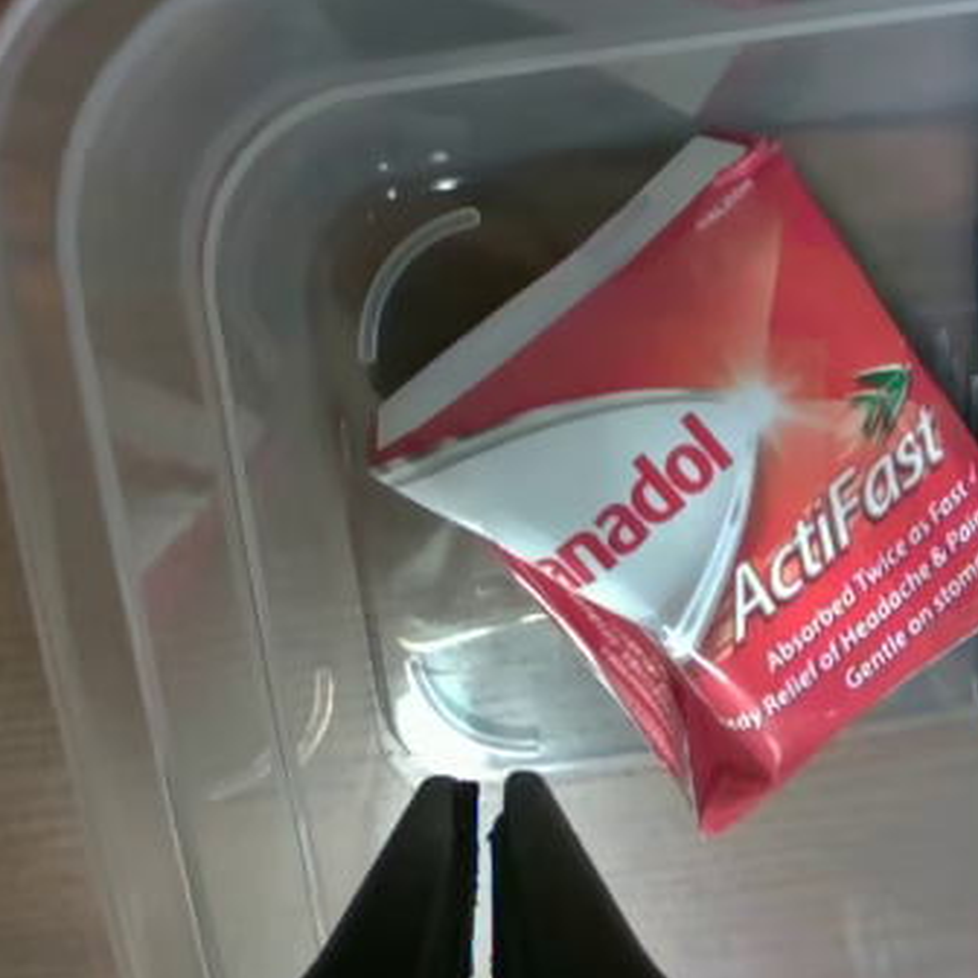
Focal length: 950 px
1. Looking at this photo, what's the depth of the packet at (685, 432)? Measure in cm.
Maybe 12.3 centimetres.
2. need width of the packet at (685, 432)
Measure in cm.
About 7.4 centimetres.
